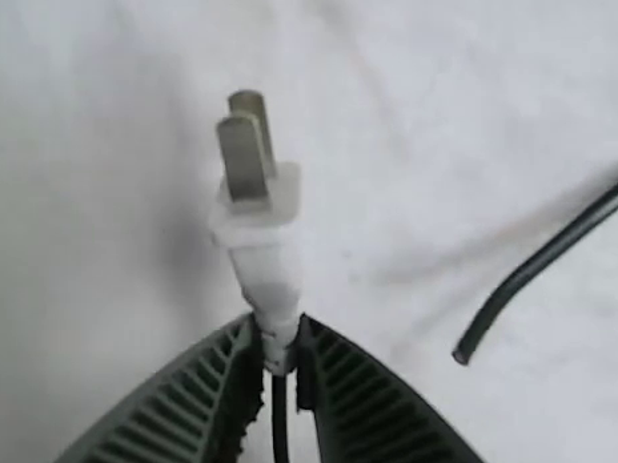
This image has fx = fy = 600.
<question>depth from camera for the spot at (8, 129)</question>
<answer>143 mm</answer>
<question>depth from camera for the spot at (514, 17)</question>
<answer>128 mm</answer>
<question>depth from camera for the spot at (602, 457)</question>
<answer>169 mm</answer>
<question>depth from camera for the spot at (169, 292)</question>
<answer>158 mm</answer>
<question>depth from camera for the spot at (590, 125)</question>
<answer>136 mm</answer>
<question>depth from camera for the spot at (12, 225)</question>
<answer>153 mm</answer>
